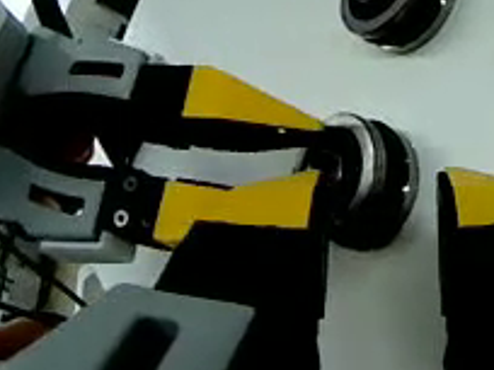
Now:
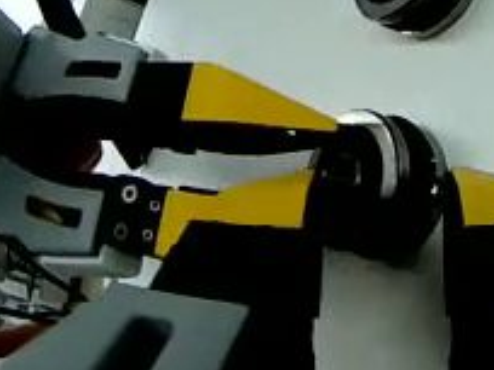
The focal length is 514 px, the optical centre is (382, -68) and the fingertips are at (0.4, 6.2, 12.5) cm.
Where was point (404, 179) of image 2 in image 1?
[380, 176]
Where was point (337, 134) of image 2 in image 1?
[322, 134]
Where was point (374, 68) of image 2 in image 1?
[356, 77]
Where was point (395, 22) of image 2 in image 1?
[377, 37]
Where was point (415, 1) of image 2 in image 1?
[395, 19]
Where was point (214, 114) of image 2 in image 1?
[212, 112]
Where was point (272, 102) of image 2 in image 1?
[265, 103]
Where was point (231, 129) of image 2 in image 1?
[226, 126]
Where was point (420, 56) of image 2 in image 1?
[398, 68]
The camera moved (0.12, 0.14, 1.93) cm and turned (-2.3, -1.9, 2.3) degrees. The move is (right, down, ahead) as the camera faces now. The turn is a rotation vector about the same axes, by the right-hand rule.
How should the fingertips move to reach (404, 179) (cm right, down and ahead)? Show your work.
Same point in image 1: (380, 176)
Lens distortion: large, but it mostly cancels out here
With the camera's turn undone = (380, 176) rotated by (2.3, 1.9, -2.3) degrees = (406, 151)
Shift in y = 151 - 179 = -28 px
Pixels from centre = 151 - (-68) = 219 px
Depth = (focal length * move down - pixels from centre * move ahead) / shift = (514 * 0.14 - 219 * 1.93) / (-28) = (71.96 - 422.67) / (-28) = -350.71 / (-28) = 12.5 cm
Right of the camera: about 0.6 cm
Down from the camera: about 6.6 cm
Offset = (right, down, depth) - fingertips = (0.6, 6.6, 12.5) - (0.4, 6.2, 12.5) = (0.2, 0.4, 0.0) cm
If I closed now, would that point be between the fingertips? yes
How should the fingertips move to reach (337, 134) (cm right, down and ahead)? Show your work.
Same point in image 1: (322, 134)
Lens distortion: too large to triangulate
Depth by eye: about 13.1 cm
Right of the camera: about -1.2 cm
Down from the camera: about 5.5 cm
Offset = (right, down, depth) - fingertips = (-1.2, 5.5, 13.1) - (0.4, 6.2, 12.5) = (-1.6, -0.7, 0.6) cm
If I closed now, would that point be between the fingertips? maybe
